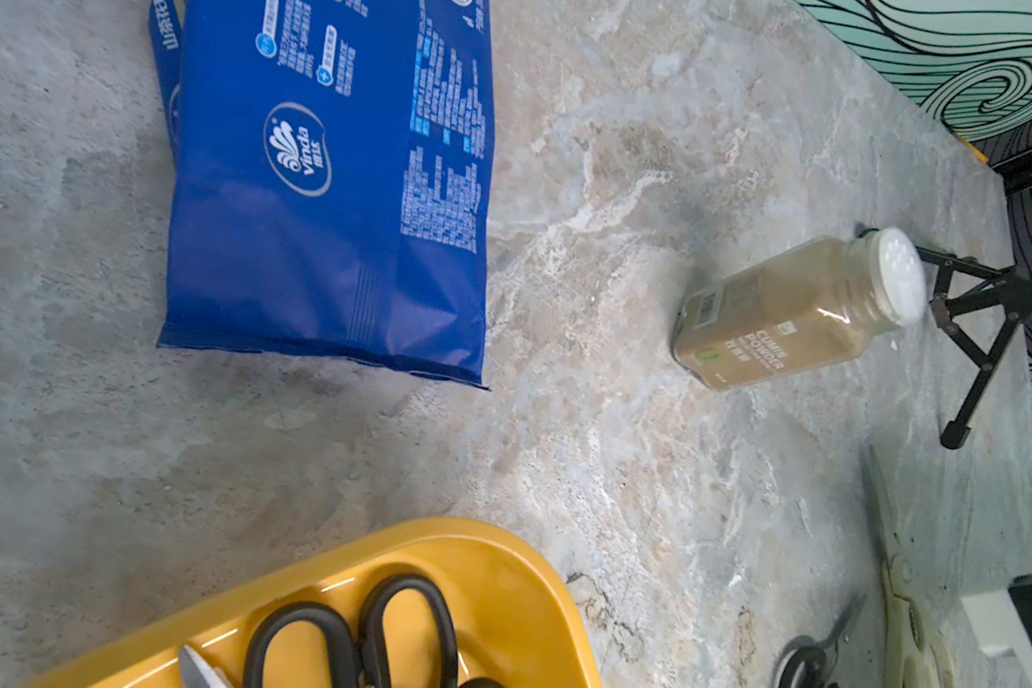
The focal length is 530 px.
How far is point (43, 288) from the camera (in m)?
0.159
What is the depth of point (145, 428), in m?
0.168
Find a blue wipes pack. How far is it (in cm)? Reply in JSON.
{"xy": [319, 43], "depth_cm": 17.6}
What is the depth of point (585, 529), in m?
0.252
